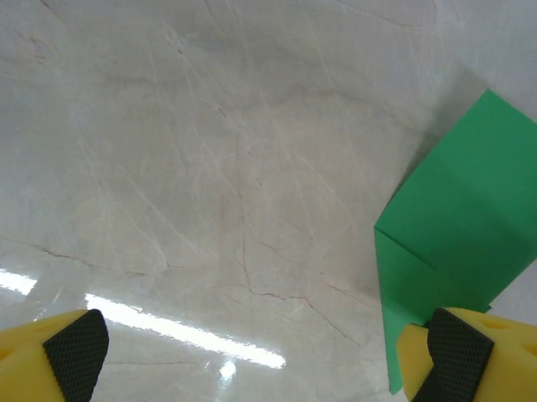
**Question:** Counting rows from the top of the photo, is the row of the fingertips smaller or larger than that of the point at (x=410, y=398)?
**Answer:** smaller

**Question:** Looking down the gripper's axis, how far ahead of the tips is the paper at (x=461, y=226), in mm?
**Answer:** 118 millimeters

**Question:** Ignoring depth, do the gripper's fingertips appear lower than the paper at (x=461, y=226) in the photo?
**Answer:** yes

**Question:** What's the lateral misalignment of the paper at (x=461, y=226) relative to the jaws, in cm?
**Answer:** 13.0 centimeters to the right

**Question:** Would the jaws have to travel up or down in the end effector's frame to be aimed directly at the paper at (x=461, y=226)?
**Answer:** down

